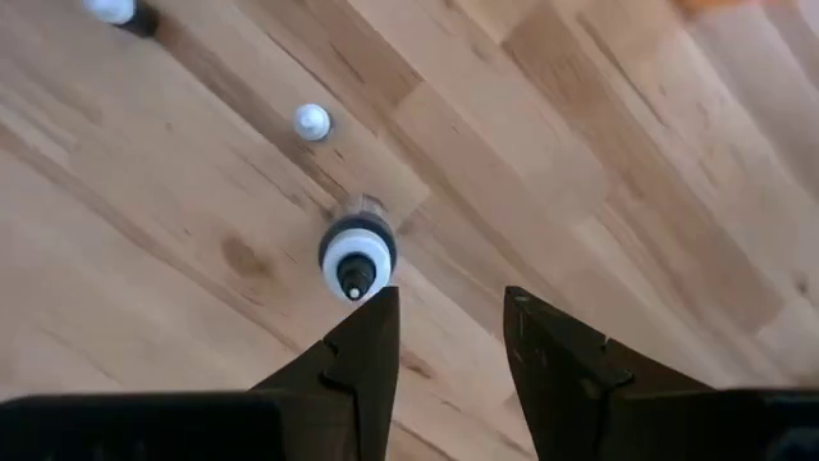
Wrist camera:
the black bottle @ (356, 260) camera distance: 16.2 cm
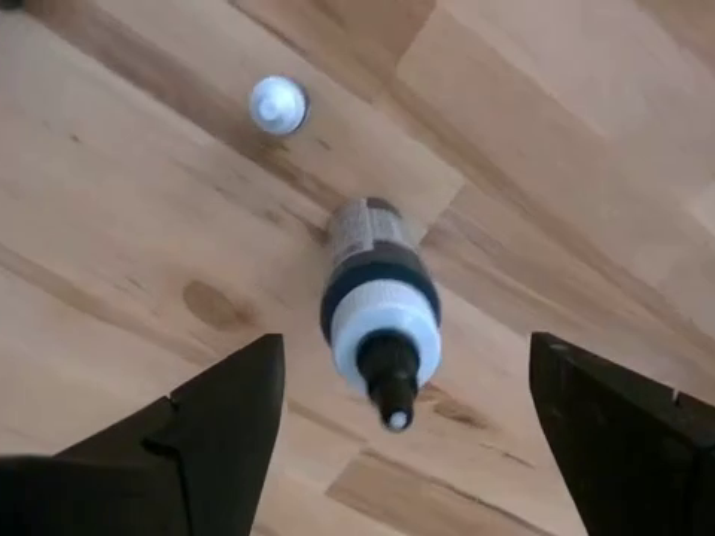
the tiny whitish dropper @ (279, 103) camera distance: 14.5 cm
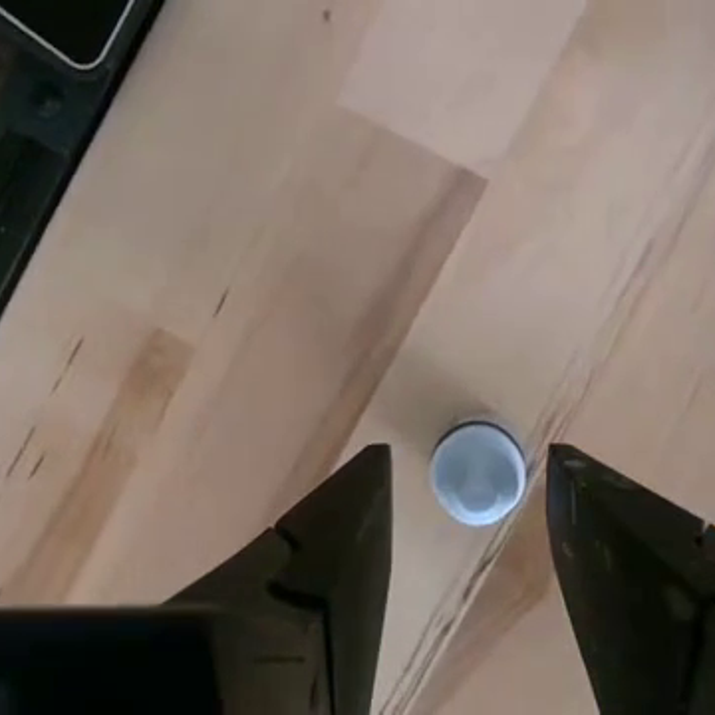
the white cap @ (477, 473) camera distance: 12.0 cm
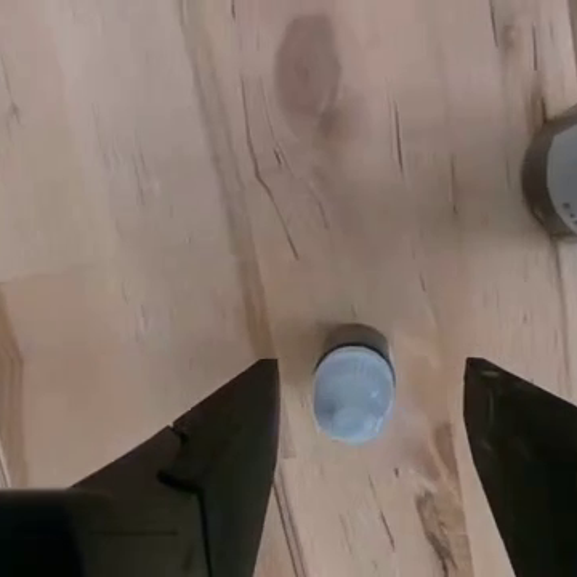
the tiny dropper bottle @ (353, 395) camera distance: 10.3 cm
